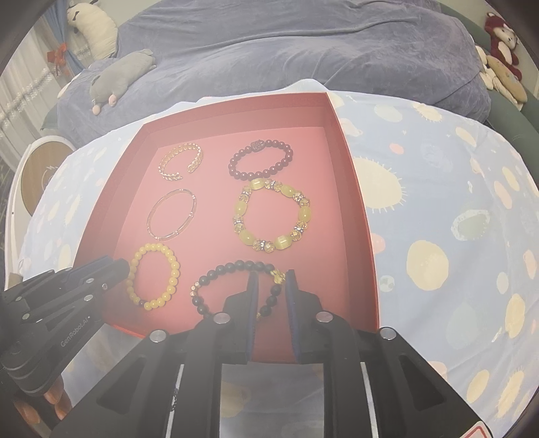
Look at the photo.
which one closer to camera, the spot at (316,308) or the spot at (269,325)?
the spot at (316,308)
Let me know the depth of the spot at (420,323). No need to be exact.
118 millimeters
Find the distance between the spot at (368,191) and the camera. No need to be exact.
180 millimeters
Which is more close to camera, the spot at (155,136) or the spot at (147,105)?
the spot at (155,136)
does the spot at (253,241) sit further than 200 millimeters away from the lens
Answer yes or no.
no
